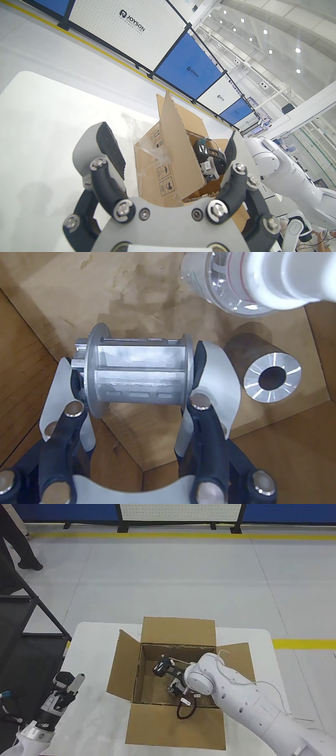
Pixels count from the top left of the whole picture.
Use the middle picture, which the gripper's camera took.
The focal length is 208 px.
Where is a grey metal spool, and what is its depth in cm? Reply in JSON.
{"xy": [141, 360], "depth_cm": 10.5}
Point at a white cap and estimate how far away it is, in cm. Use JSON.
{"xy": [260, 262], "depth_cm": 6.1}
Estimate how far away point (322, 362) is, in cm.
17.8
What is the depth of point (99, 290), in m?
0.179
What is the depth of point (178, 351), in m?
0.101
